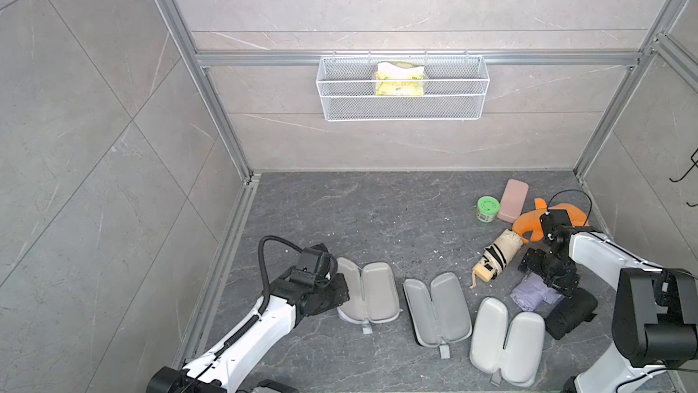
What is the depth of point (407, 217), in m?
1.113
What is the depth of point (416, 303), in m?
0.929
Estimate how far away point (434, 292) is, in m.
0.941
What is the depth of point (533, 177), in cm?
122.2
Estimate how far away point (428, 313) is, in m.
0.901
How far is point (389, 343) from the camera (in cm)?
86.2
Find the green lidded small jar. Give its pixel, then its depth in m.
(488, 207), 1.072 m
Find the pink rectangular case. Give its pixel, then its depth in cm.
(514, 195), 113.1 cm
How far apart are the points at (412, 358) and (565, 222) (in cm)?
47.6
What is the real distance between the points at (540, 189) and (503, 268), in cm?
37.2
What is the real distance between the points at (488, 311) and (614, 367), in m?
0.366
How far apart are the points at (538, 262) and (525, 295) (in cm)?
10.2
